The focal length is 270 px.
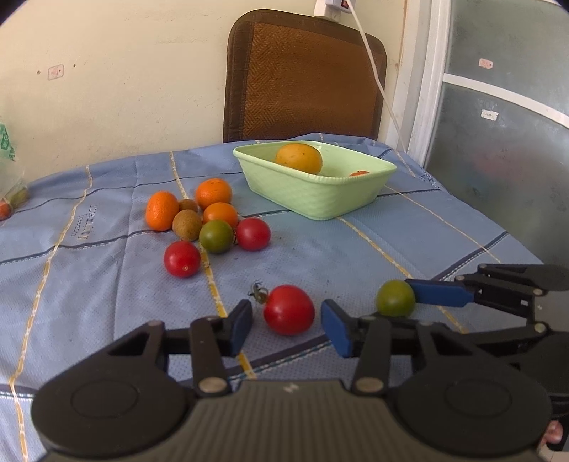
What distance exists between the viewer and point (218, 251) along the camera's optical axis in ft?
0.704

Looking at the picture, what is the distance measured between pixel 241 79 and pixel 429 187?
0.404 metres

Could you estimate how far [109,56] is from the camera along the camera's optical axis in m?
0.277

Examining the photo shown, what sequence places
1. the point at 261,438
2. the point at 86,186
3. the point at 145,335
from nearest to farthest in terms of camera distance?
the point at 261,438
the point at 145,335
the point at 86,186

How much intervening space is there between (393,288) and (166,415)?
15.8cm

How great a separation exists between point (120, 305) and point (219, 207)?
4.97 inches

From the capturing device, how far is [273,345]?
0.497 ft

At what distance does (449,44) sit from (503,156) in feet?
0.963

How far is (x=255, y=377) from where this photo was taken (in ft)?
0.433

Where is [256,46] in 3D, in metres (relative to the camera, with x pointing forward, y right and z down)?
(0.365, -0.061, -0.348)

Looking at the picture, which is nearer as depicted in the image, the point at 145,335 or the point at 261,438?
the point at 261,438

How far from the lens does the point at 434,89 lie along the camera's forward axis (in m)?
0.476

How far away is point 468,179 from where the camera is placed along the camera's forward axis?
493 millimetres

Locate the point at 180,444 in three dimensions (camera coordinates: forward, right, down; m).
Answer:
(0.038, -0.022, 0.040)

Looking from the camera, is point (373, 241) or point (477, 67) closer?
point (373, 241)

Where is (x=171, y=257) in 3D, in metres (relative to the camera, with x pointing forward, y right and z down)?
(0.179, -0.087, 0.009)

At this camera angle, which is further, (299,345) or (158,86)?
(158,86)

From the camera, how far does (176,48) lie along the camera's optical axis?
0.329 metres

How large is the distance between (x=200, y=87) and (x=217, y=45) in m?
0.086

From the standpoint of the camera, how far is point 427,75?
0.492m

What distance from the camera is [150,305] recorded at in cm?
16.3

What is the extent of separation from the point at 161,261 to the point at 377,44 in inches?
24.58

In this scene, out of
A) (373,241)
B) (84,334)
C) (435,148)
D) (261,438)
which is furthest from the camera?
(435,148)
